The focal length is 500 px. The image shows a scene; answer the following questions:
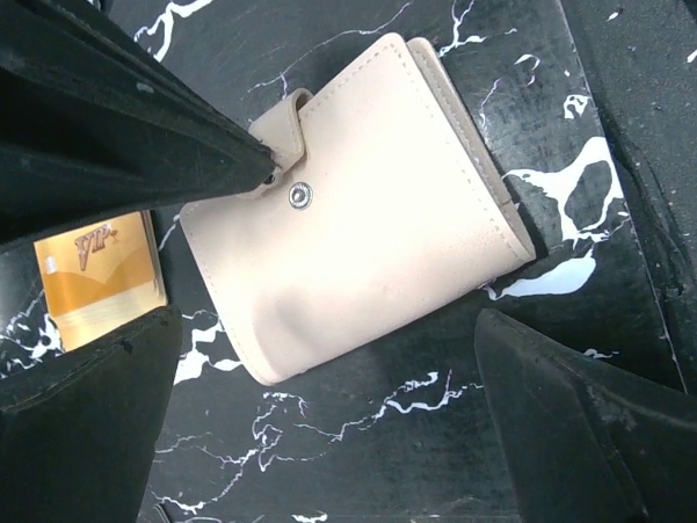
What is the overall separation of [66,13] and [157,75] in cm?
2.4

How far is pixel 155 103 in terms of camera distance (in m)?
0.119

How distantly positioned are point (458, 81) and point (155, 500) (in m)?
0.226

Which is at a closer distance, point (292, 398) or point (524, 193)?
point (524, 193)

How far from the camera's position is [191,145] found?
0.439 ft

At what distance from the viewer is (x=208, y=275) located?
18.2 cm

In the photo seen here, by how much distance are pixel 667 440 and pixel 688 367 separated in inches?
3.41

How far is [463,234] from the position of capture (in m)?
0.138

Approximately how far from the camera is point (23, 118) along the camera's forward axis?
109 millimetres

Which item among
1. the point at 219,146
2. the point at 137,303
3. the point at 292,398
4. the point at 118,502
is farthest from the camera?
the point at 137,303

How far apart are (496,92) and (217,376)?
0.152 metres

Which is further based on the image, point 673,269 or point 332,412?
point 332,412

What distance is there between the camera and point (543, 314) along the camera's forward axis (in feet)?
0.477

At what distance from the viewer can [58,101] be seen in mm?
110

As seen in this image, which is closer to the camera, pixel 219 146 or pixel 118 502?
pixel 118 502

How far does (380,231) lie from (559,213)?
5.0 cm

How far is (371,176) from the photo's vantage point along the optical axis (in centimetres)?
14.9

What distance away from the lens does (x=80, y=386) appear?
9.1 centimetres

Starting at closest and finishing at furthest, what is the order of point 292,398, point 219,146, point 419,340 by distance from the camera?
point 219,146 < point 419,340 < point 292,398

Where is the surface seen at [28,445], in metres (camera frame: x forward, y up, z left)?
(0.076, -0.029, 0.050)

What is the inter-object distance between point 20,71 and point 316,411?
14.1cm

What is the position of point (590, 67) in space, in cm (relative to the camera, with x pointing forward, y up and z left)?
(14.9, 5.7, -7.2)

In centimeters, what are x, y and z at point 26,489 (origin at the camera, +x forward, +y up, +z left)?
(7.5, -3.5, 5.0)
